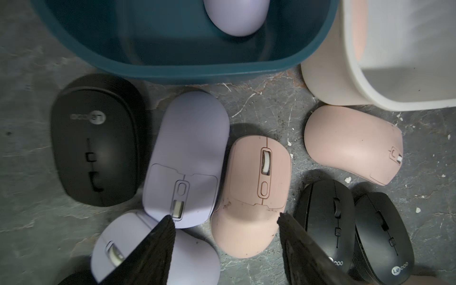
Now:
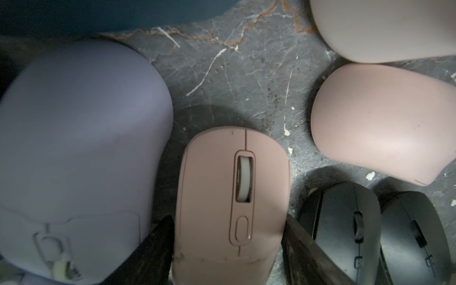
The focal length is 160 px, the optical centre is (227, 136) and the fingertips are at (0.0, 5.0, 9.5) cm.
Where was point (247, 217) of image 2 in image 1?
[267, 183]
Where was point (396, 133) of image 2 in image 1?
[352, 144]
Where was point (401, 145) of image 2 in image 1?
[357, 151]
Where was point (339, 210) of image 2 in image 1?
[324, 196]
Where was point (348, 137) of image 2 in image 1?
[326, 147]
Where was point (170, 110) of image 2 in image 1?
[225, 123]
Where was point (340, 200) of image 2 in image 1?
[324, 188]
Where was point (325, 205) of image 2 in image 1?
[314, 191]
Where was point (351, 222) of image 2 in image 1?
[332, 204]
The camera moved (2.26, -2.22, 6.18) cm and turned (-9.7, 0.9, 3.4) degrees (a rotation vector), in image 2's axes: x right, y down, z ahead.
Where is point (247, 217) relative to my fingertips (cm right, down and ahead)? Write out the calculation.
In image 1: (267, 183)
Lens distortion: small
Without the rotation = (267, 183) rotated by (9.7, -0.9, -3.4) degrees = (265, 152)
Shift in y = 152 − 217 = -65 px
Pixels from centre = 152 − 136 = 16 px
Depth = (focal length × move down − pixels from centre × move ahead) / shift = (160 × (-2.22) − 16 × 6.18) / (-65) = (-355.2 − 98.88) / (-65) = -454.08 / (-65) = 7.0 cm
Right of the camera ≈ 0.9 cm
Down from the camera ≈ 3.3 cm
Offset = (right, down, depth) − fingertips = (0.9, 3.3, 7.0) − (0.0, 5.0, 9.5) = (0.9, -1.7, -2.5) cm
Between the fingers? no
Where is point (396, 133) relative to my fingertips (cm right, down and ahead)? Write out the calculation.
In image 1: (352, 144)
Lens distortion: small
Without the rotation = (352, 144) rotated by (9.7, -0.9, -3.4) degrees = (349, 110)
Shift in x = 349 − 396 = -47 px
Pixels from centre = 349 − 227 = 122 px
Depth = (focal length × move right − pixels from centre × move ahead) / shift = (160 × 2.26 − 122 × 6.18) / (-47) = (361.6 − 753.96) / (-47) = -392.36 / (-47) = 8.3 cm
Right of the camera = (x − centre x) × depth / focal length = (396 − 227) × 8.3 / 160 = 8.8 cm
Down from the camera = (y − centre y) × depth / focal length = (133 − 136) × 8.3 / 160 = -0.2 cm
Offset = (right, down, depth) − fingertips = (8.8, -0.2, 8.3) − (0.0, 5.0, 9.5) = (8.8, -5.2, -1.2) cm
Between the fingers? no
